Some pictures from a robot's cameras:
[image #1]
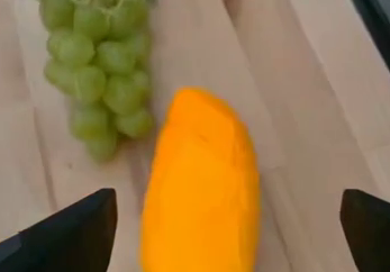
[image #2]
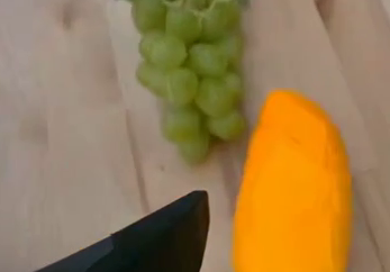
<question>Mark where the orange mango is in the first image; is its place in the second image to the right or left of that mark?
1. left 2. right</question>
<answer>2</answer>
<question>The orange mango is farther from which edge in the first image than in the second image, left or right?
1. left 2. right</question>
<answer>2</answer>
